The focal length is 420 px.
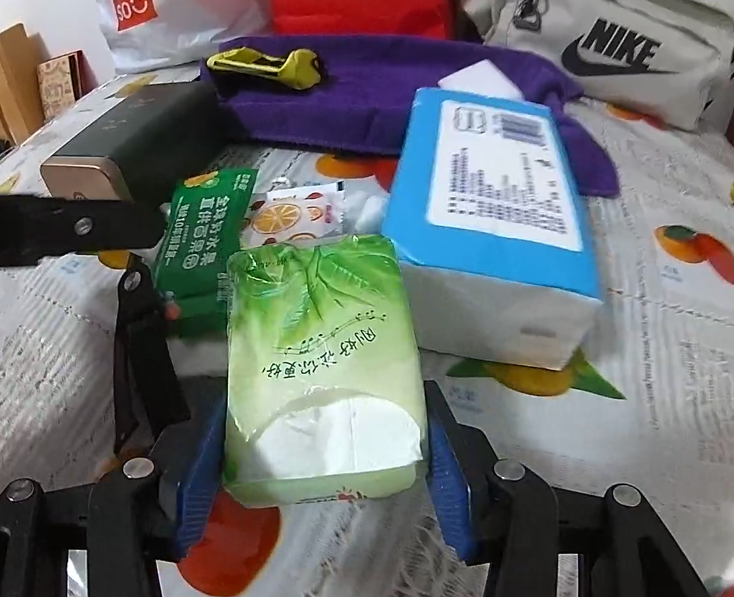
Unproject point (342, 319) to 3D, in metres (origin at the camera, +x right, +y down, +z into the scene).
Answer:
(-0.006, 0.006, 0.111)

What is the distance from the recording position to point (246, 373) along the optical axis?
0.340 feet

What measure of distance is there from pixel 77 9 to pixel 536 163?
37.26 inches

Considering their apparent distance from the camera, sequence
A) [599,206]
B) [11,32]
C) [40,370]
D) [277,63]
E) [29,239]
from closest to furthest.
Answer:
[29,239], [40,370], [599,206], [277,63], [11,32]

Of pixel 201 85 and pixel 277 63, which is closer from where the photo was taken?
pixel 201 85

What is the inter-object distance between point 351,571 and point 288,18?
22.28 inches

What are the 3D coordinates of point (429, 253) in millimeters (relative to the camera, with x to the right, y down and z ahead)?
(22, -16, 147)

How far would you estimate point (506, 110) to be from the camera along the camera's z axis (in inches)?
8.59

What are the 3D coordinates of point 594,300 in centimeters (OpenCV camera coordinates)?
(8.5, 0.1, 13.8)

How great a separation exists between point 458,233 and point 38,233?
13.9 centimetres

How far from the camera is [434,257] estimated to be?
14.6 centimetres

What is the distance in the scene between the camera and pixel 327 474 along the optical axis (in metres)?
0.091

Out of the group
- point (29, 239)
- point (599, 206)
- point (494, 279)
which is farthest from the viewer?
point (599, 206)

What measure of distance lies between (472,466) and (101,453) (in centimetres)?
16.0

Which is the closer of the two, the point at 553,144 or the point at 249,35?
the point at 553,144

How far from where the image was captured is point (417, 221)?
15.7 cm

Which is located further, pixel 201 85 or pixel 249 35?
pixel 249 35

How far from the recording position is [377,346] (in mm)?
106

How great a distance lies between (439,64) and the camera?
39.6cm

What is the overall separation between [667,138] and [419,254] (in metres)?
0.402

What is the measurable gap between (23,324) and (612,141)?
0.493 m

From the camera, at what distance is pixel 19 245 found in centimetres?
7.8

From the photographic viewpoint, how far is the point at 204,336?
0.536 ft
